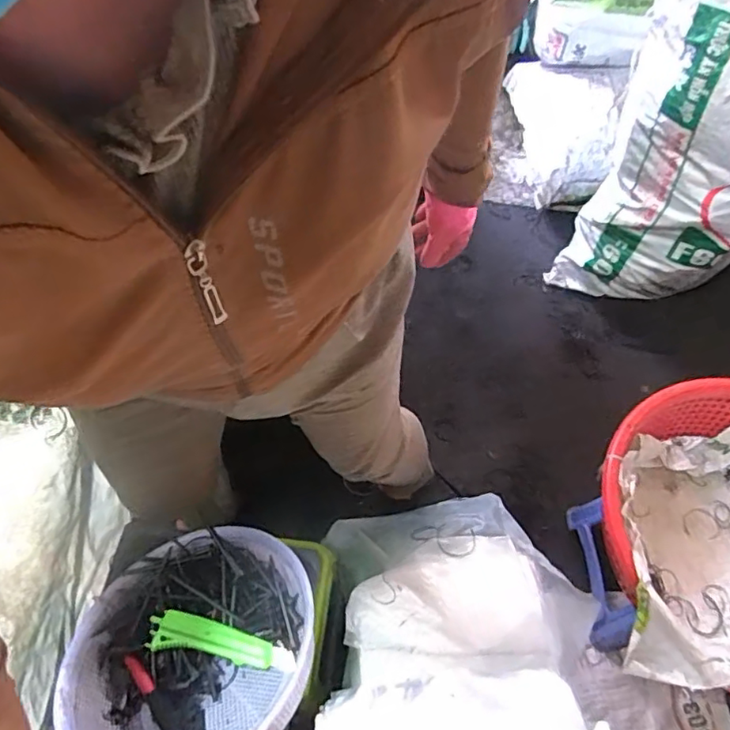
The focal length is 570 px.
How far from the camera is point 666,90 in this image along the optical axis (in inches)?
42.02

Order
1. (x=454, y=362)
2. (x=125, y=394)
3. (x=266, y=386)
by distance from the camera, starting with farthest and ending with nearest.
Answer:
(x=454, y=362)
(x=266, y=386)
(x=125, y=394)

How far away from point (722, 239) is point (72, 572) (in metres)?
1.397

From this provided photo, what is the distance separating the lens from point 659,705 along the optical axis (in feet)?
3.292

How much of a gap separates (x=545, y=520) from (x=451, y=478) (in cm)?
22.2

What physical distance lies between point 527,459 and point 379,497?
366mm

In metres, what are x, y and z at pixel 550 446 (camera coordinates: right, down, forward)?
(0.436, 0.194, 1.294)

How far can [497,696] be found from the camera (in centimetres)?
61.3

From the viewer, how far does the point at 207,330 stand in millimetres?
271

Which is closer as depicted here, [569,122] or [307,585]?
[307,585]

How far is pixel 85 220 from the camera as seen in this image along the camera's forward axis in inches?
7.38

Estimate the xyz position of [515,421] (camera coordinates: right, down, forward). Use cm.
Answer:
(36.6, 14.1, 134.3)

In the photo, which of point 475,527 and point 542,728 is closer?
point 542,728

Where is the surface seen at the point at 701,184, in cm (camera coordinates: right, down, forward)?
(68.6, -36.0, 113.3)

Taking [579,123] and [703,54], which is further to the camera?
[579,123]

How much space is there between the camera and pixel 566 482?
1240 mm

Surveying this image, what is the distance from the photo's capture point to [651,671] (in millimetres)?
715

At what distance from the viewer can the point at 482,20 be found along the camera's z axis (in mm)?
224

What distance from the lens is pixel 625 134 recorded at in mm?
1230

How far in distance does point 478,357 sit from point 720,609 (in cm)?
76.8

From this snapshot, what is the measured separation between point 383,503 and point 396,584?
34.8cm

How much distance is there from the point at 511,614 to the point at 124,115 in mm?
855

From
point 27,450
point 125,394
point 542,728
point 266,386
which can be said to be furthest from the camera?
point 27,450
